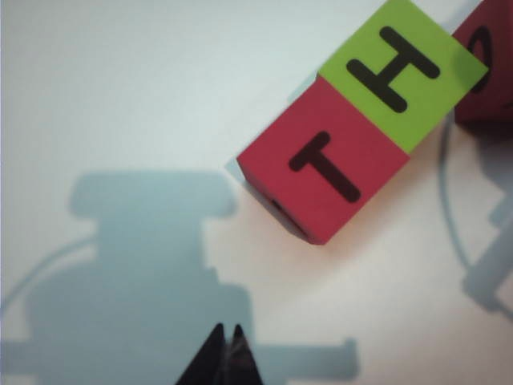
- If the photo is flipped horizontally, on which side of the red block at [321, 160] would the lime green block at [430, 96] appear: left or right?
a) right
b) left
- b
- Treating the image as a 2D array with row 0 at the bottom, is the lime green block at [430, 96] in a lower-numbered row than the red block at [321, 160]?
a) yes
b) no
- b
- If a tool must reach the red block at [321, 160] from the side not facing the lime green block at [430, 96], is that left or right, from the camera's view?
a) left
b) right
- a
